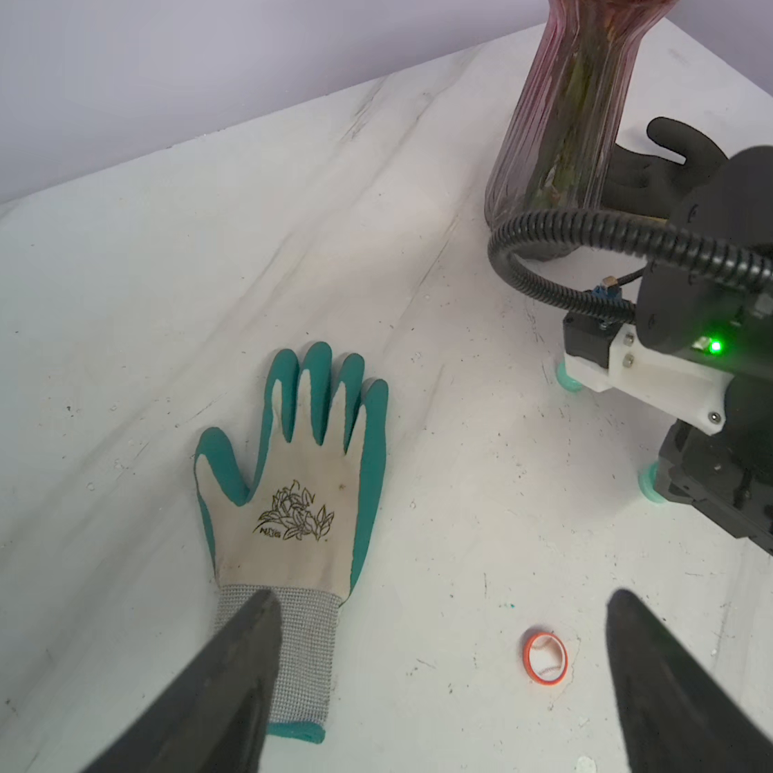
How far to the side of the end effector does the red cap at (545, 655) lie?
5.8 centimetres to the right, more or less.
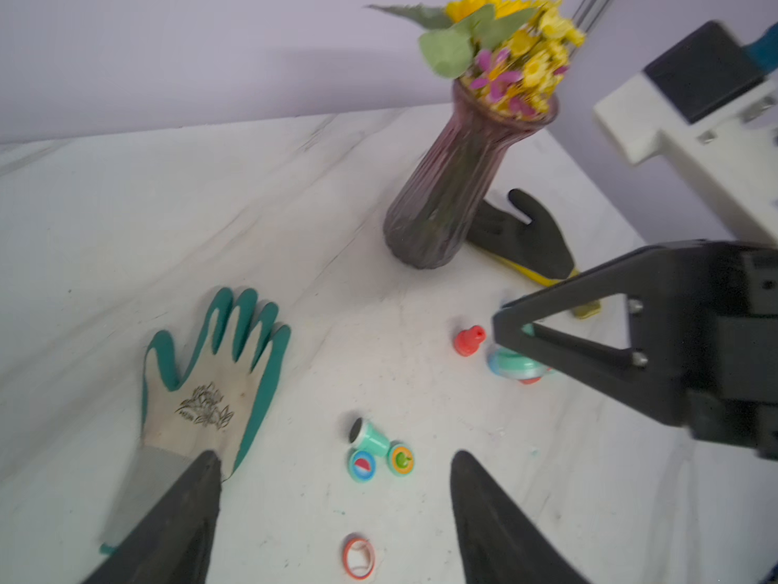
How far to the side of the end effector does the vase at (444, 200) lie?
11.3 centimetres to the right, more or less.
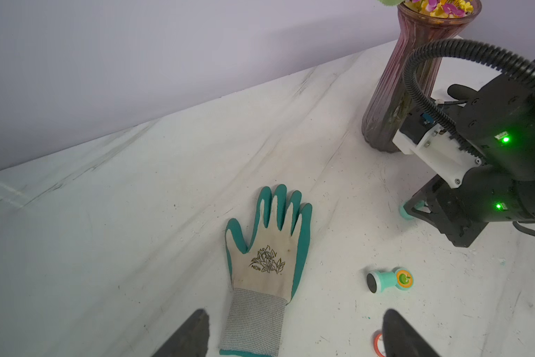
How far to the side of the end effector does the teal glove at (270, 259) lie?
4.0 centimetres to the left, more or less.
